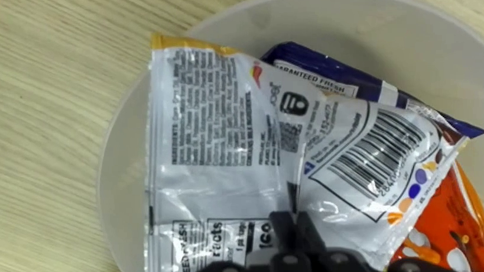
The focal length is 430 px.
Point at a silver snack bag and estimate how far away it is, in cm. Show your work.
Pixel: (214, 191)
Edges: (147, 166), (437, 184)
Size in pixels = sqrt((437 - 147)^2 + (184 - 166)^2) = 291 px
Actual size: about 11.2 cm
Distance = focal length * actual size / size in pixels = 430 * 11.2 / 291 = 16.5 cm
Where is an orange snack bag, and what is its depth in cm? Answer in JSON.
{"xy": [457, 229], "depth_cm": 19.8}
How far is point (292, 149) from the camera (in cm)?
16.3
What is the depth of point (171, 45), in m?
0.16
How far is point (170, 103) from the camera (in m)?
0.16
